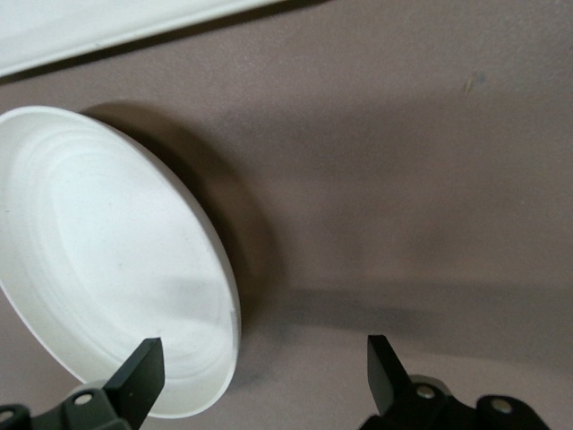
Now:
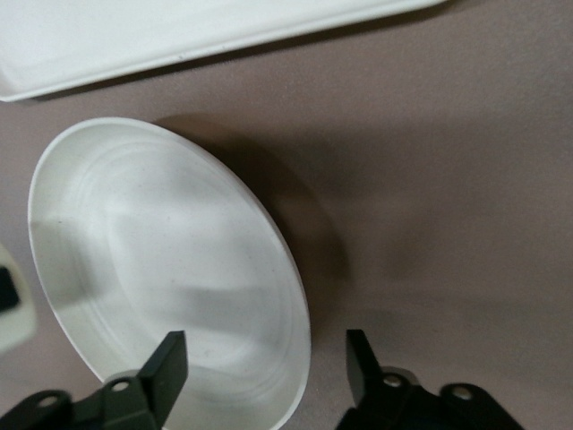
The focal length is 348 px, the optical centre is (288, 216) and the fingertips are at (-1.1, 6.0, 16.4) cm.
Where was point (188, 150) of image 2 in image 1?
[117, 138]
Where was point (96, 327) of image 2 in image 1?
[53, 311]
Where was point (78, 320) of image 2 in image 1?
[35, 306]
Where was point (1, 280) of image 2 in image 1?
out of view
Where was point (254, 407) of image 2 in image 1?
[203, 379]
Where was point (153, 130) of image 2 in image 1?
[80, 119]
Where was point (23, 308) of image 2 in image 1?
out of view
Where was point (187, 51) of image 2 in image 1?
[103, 39]
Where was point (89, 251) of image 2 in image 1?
[40, 239]
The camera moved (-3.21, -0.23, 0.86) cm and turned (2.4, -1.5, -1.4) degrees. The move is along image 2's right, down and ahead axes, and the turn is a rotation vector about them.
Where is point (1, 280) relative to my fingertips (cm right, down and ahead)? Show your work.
Match in image 1: out of view, so can't triangulate
Depth by eye ≈ 17.4 cm
Right of the camera ≈ -14.6 cm
Down from the camera ≈ 3.3 cm
From the fingertips = (right, down, depth) - fingertips = (-14.6, 3.3, 17.4) - (-1.1, 6.0, 16.4) = (-13.5, -2.7, 1.0) cm
Between the fingers? no
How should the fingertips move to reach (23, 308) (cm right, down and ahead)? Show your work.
Match in image 1: out of view, so can't triangulate
Depth by eye ≈ 18.4 cm
Right of the camera ≈ -14.2 cm
Down from the camera ≈ 4.9 cm
From the fingertips = (right, down, depth) - fingertips = (-14.2, 4.9, 18.4) - (-1.1, 6.0, 16.4) = (-13.1, -1.1, 2.0) cm
Between the fingers? no
